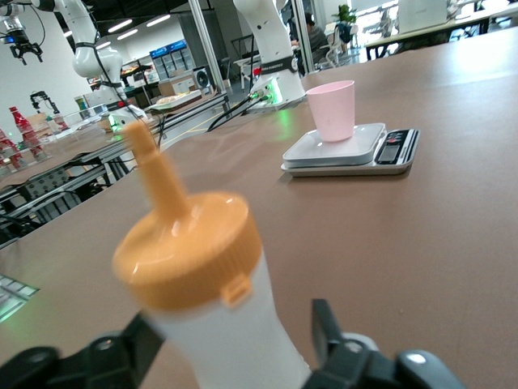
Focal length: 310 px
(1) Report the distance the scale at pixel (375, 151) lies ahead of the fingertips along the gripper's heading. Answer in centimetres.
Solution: approx. 31.3 centimetres
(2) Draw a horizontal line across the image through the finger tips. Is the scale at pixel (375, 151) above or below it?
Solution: above
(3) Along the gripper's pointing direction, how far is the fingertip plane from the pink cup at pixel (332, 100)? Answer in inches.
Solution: approx. 12.8 inches
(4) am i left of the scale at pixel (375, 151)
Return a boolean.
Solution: true
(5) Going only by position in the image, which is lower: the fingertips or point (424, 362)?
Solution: point (424, 362)
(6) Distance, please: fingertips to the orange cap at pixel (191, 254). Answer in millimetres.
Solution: approx. 84 millimetres
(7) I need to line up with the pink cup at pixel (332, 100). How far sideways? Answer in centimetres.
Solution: 12.1 centimetres right
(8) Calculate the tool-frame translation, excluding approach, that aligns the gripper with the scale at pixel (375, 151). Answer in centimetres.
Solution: 18.4 centimetres right; 8.9 centimetres up
